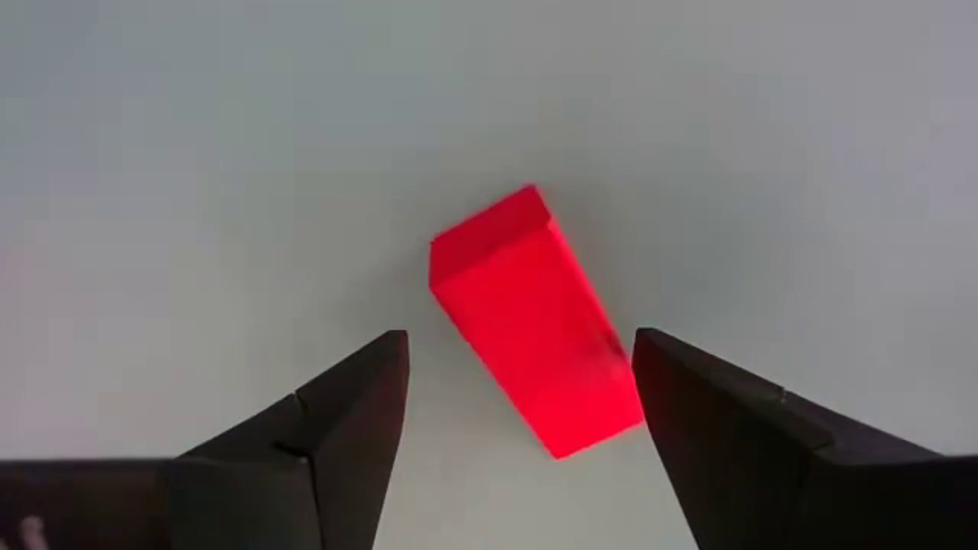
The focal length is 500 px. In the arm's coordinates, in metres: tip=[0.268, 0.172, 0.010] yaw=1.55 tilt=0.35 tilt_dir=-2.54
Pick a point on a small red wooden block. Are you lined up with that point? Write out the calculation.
Small red wooden block: at (534, 324)
Where the gripper would land: (535, 357)
Error right in the picture ≈ 0.000 m
Error up in the picture ≈ 0.008 m
Picture right, in the arm's axes = (cos(yaw), sin(yaw)) = (cos(1.55), sin(1.55)) = (0.021, 1.000)
Picture up, in the arm's axes = (-sin(yaw), cos(yaw)) = (-1.000, 0.021)
Move = error right · picture right + error up · picture up = 0.000 · (0.021, 1.000) + 0.008 · (-1.000, 0.021) = (-0.008, 0.000) m
New position = tip + move = (0.268, 0.172) + (-0.008, 0.000) = (0.260, 0.172) m
Distance to move = √((-0.008)² + 0.000²) = 0.008 m
Lined up (within 0.02 m)? 0.008 < 0.02, so yes
